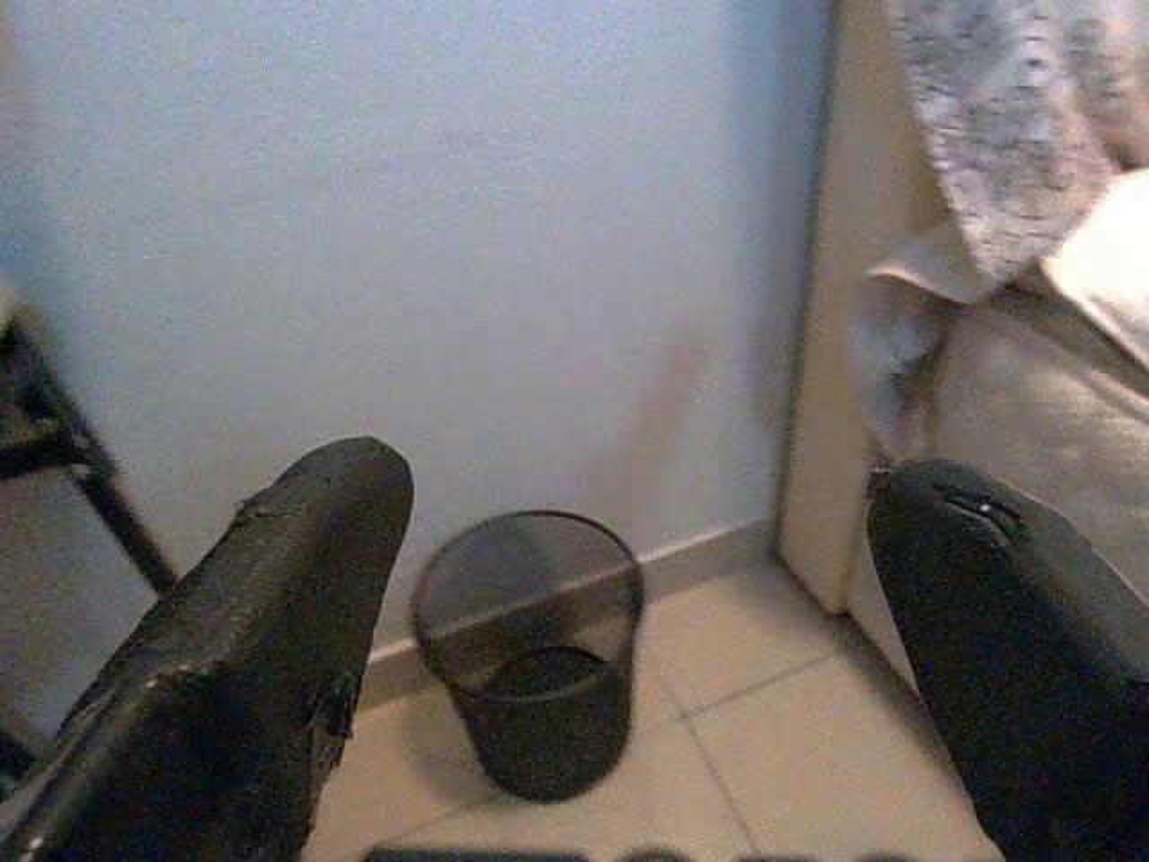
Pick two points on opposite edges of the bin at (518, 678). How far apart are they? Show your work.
Real size ≈ 32.1 cm
Endpoints: (507, 791), (535, 510)
Apparent size = √((535 − 507)² + (791 − 510)²) = 282 px
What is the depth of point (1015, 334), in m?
0.58
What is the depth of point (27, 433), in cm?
55.0
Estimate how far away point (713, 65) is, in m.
0.67
